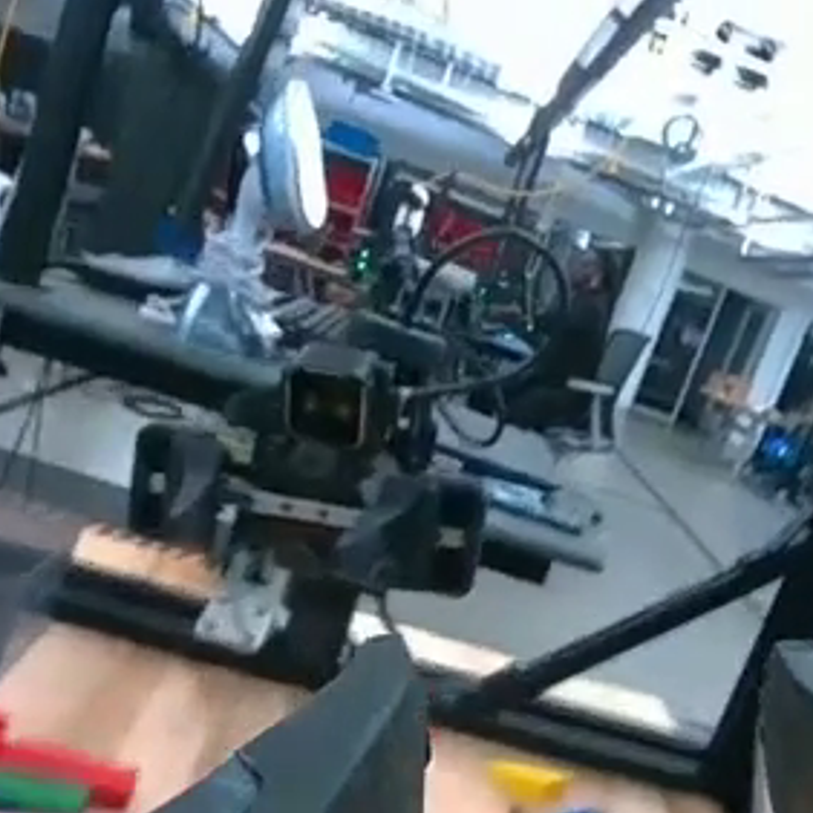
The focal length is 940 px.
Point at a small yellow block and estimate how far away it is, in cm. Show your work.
Pixel: (534, 782)
Edge pixels: (491, 777), (567, 792)
Size in the image = √((567 - 491)² + (792 - 777)²) = 77 px
Physical size ≈ 5.7 cm
Depth = focal length · physical size / size in the image = 940 · 5.7 / 77 = 69.6 cm
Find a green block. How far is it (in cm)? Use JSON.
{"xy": [21, 794], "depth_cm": 47.9}
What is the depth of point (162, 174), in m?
1.220
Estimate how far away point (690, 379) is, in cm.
498.3
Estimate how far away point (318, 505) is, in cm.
49.6
